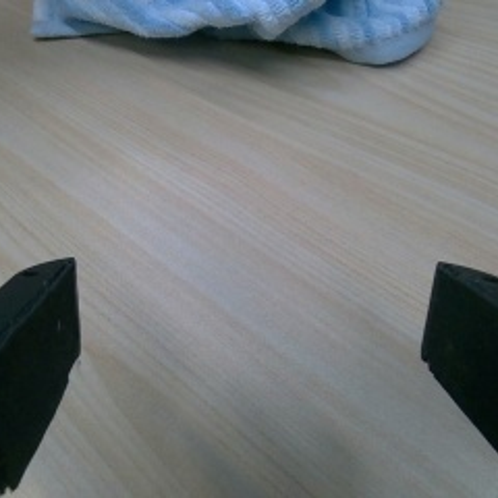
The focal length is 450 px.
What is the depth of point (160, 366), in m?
0.142
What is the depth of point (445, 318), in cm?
9.0
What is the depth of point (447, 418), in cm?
12.9
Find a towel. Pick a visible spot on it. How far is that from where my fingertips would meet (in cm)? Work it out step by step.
Where the fingertips would meet: at (242, 275), depth ~ 11.2 cm
Towel: at (374, 32), depth ~ 22.0 cm
Ahead = object depth - fingertip depth = 22.0 - 11.2 = 10.8 cm
Right of the fingertips ~ 7.3 cm
Down from the fingertips ~ -11.3 cm
Distance = sqrt(ahead**2 + right**2 + down**2) = sqrt(10.8**2 + 7.3**2 + (-11.3)**2) = 17.3 cm
